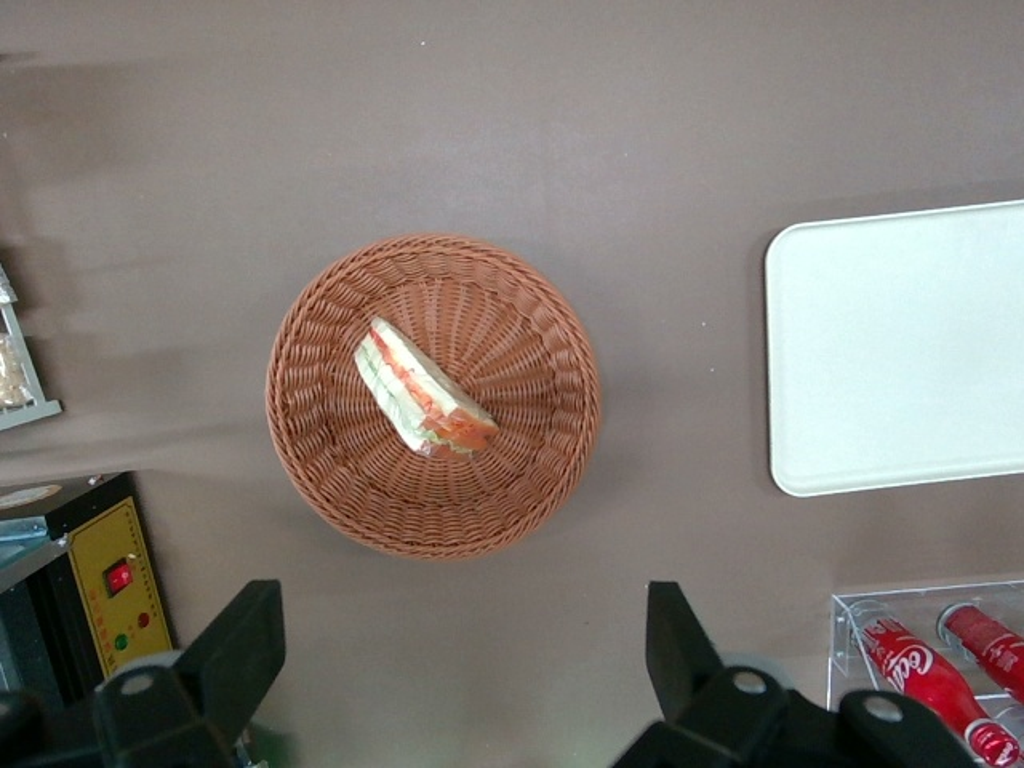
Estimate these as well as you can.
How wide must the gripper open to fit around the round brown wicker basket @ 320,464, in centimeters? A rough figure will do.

29 centimeters.

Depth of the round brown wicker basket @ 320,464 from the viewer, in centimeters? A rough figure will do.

58 centimeters.

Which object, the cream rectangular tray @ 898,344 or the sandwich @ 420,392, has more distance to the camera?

The cream rectangular tray.

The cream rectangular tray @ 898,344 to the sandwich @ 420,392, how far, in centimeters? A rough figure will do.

46 centimeters.

